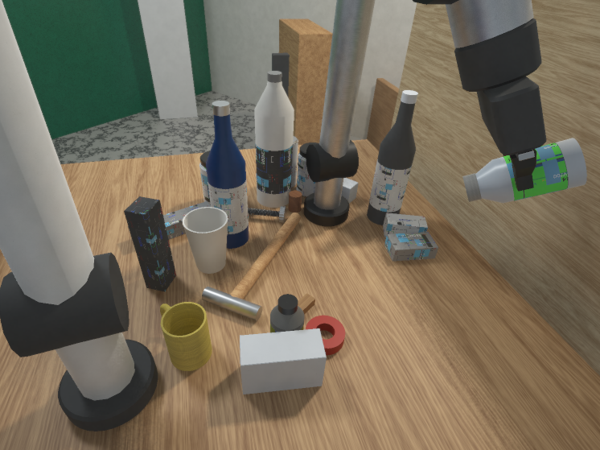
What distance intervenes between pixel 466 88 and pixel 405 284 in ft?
1.487

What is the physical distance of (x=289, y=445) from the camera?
0.488 m

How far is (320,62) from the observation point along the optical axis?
2.388 metres

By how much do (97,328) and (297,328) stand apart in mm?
268

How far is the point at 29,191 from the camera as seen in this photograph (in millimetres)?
321

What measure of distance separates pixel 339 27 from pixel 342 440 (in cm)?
64.1

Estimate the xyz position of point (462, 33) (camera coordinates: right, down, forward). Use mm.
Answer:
(144, -170, 336)

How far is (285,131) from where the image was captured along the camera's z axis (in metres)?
0.820

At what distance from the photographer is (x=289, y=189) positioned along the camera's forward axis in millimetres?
932

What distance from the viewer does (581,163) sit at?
359mm

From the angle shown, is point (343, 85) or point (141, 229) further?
point (343, 85)

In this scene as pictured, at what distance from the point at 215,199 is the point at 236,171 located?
0.250ft

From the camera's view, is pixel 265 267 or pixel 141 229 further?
pixel 265 267

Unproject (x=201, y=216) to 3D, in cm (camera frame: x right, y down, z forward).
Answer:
(-19.5, -1.8, 72.7)

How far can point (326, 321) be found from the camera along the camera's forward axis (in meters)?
0.632

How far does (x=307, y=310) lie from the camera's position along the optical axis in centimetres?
67.0

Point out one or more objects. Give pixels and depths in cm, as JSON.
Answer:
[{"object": "bottle", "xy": [273, 143], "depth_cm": 82.8}, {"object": "mug", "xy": [189, 345], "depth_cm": 53.0}, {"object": "box", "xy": [411, 246], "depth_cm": 78.3}]
